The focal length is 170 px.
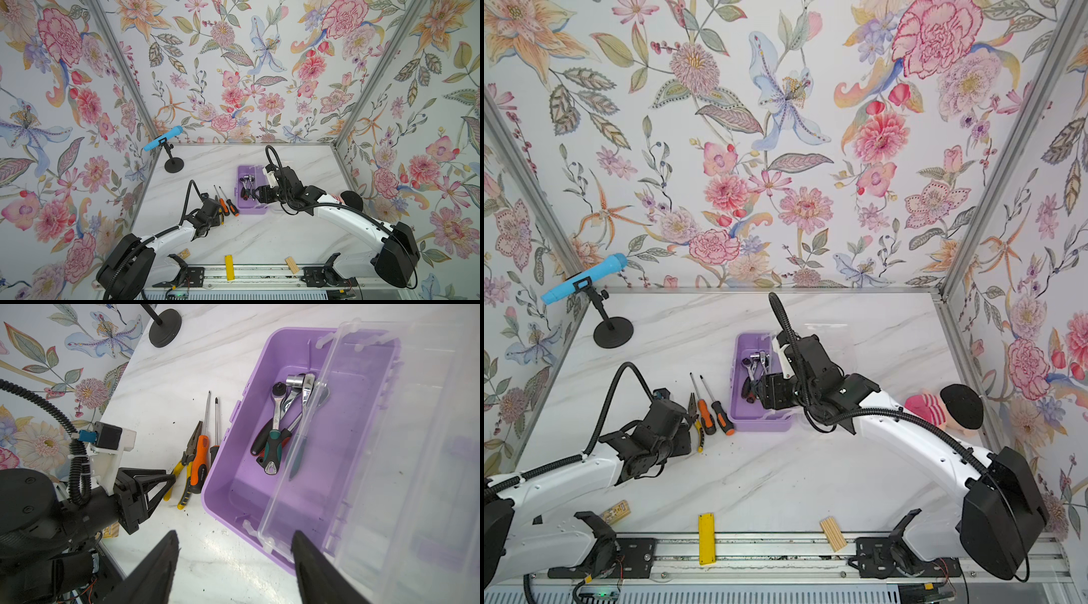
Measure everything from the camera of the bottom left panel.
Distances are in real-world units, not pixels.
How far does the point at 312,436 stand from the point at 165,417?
0.327 meters

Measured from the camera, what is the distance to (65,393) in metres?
0.491

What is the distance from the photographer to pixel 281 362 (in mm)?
290

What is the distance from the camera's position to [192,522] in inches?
12.05

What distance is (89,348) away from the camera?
0.503 m

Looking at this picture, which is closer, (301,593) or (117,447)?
(301,593)

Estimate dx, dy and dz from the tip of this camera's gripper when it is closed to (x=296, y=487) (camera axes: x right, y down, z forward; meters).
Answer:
(0.095, 0.008, 0.155)

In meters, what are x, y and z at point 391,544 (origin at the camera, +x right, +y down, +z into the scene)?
(0.183, 0.106, 0.194)

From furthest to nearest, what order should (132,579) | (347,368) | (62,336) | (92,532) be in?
(62,336) → (347,368) → (92,532) → (132,579)

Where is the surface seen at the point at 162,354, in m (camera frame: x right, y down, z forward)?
(-0.202, -0.243, 0.476)

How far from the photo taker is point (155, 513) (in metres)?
0.346

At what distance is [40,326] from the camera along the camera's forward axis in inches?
16.36

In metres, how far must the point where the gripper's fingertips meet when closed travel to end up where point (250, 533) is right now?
0.105

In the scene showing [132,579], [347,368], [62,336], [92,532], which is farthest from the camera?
[62,336]

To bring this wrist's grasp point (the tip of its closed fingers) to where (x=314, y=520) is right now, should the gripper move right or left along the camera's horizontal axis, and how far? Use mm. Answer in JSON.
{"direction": "right", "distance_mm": 112}

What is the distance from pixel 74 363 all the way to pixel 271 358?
0.574 metres

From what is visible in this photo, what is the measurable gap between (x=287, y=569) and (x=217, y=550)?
13.9 cm

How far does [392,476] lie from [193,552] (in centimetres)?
31.2

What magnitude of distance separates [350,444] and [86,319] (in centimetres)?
71.7

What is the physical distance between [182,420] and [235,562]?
0.278 m

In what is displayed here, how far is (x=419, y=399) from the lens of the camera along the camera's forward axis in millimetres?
215

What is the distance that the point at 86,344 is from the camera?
0.494 m

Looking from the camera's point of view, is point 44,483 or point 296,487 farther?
point 296,487

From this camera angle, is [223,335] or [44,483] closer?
[44,483]

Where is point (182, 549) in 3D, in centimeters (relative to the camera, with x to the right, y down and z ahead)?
(-9.2, 17.4, 30.1)

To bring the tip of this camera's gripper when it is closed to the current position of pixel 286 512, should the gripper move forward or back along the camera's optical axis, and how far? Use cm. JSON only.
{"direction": "forward", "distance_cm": 15.2}

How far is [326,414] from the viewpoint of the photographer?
258mm
